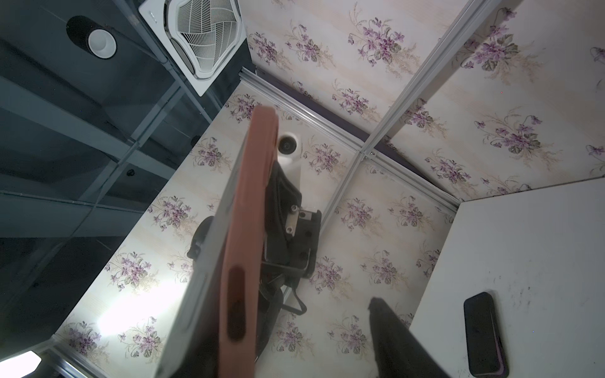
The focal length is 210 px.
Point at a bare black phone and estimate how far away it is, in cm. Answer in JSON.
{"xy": [484, 340], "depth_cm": 42.7}
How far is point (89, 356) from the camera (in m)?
0.637
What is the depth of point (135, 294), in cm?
67.5
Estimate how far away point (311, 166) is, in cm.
80.6
